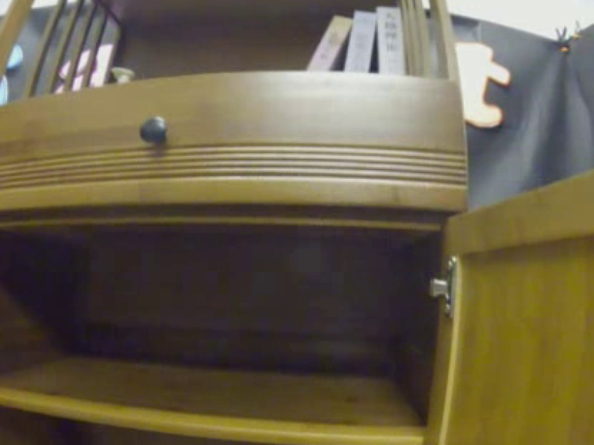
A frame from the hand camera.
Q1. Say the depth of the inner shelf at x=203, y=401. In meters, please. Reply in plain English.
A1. It's 0.416 m away.

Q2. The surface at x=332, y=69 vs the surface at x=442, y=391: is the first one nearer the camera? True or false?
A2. False

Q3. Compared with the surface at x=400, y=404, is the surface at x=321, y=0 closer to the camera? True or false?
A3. False

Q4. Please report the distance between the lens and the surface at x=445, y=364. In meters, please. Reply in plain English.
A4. About 0.342 m from the camera.

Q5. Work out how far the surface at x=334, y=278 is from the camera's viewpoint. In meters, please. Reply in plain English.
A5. It's about 0.657 m away.

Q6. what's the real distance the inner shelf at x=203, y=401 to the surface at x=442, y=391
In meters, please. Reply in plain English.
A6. It's about 0.235 m.

